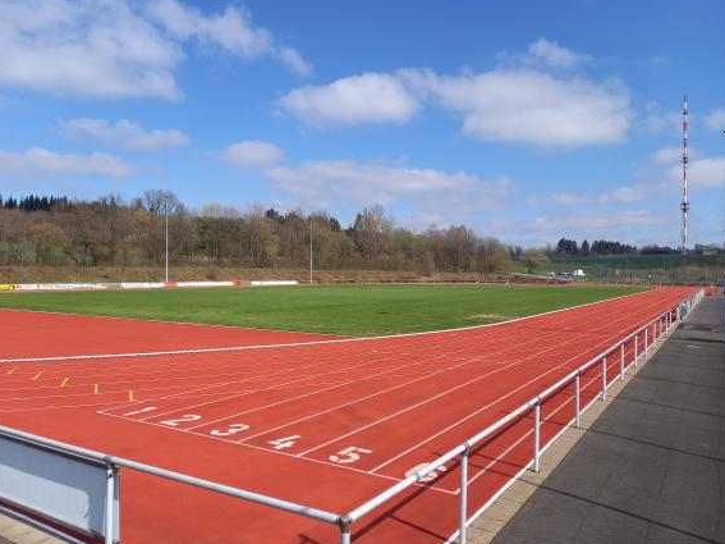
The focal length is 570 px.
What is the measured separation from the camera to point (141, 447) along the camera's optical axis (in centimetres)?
873

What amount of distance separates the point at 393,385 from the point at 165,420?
5.24 meters

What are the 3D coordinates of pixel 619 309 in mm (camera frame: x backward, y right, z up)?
(-39397, 17722, -2575)

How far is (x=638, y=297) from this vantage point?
5464cm

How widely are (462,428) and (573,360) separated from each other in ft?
29.0

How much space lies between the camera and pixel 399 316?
31.9 metres

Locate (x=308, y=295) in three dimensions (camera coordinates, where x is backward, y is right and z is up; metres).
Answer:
(-54.29, -5.14, -2.22)

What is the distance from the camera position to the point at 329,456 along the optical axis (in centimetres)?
834

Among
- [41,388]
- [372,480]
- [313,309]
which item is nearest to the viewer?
[372,480]

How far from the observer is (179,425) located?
9.90 metres

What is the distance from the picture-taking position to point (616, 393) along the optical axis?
12.5m

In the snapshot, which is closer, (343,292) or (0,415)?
(0,415)

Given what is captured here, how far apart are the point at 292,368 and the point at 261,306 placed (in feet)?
78.0

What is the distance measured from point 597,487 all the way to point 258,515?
410 cm

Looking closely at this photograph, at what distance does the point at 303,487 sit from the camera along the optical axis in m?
7.18

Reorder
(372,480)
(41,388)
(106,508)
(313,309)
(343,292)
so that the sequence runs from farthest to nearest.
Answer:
(343,292)
(313,309)
(41,388)
(372,480)
(106,508)

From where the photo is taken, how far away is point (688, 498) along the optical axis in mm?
6676

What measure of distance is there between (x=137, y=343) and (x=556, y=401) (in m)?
14.9

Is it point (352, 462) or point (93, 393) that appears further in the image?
point (93, 393)

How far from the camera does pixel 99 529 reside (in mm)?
5171

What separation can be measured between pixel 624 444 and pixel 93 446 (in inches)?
323

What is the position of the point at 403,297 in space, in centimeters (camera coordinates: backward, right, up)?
(-5188, 373, -235)
